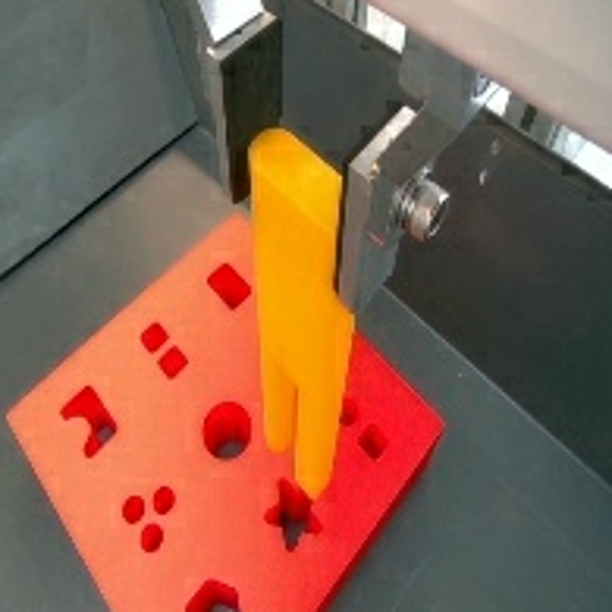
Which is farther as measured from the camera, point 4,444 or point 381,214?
point 4,444

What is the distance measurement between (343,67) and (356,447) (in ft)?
0.744

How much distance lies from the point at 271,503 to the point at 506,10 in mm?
289

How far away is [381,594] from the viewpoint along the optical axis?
346 mm

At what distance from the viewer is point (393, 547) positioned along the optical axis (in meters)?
0.362

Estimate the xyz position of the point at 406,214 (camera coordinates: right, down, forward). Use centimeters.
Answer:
(2.3, -1.6, 11.5)

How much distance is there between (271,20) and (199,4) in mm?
22

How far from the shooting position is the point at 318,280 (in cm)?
15.2

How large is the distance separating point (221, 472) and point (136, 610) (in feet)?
0.270

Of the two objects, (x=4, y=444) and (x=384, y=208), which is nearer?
(x=384, y=208)

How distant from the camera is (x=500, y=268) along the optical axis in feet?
1.248

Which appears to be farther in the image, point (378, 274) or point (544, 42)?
point (378, 274)

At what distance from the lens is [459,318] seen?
1.411 feet

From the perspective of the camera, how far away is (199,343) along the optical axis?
37.8 cm

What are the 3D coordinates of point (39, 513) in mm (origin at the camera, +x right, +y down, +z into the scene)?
(-205, 119, 359)

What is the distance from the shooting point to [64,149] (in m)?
0.495

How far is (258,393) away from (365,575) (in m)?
0.125

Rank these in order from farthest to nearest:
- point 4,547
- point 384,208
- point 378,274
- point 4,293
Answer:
point 4,293 > point 4,547 > point 378,274 > point 384,208

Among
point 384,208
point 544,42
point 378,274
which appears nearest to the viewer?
point 544,42

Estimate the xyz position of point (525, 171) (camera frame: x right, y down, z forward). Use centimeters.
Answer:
(14.5, -6.7, 33.4)

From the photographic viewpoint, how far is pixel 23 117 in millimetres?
476

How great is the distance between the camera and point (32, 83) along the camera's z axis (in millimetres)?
482

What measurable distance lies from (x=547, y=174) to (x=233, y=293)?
9.74 inches
